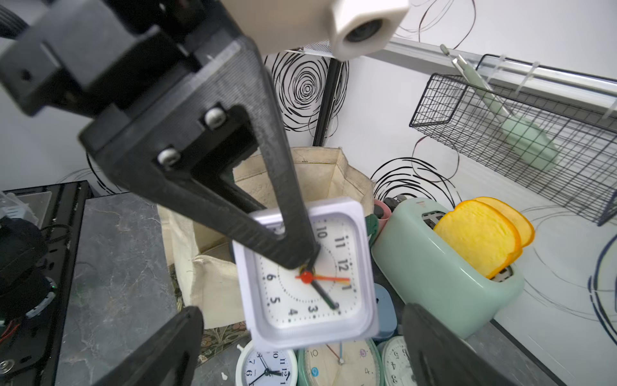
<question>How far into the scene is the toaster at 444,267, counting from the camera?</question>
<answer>367 millimetres</answer>
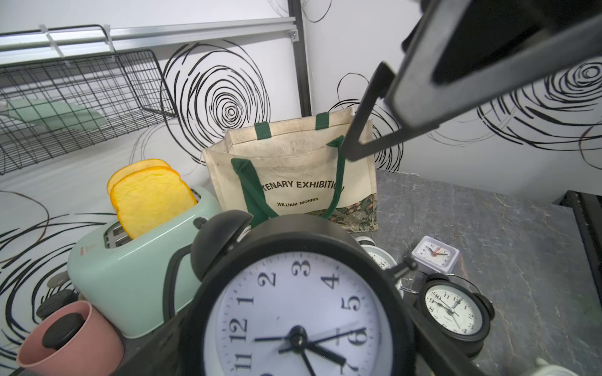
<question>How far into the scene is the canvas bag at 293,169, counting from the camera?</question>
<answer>347 millimetres</answer>
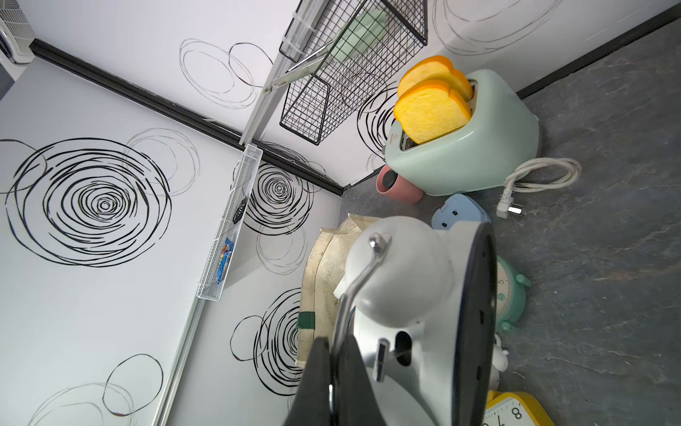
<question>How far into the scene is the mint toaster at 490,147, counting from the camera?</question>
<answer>364 millimetres</answer>
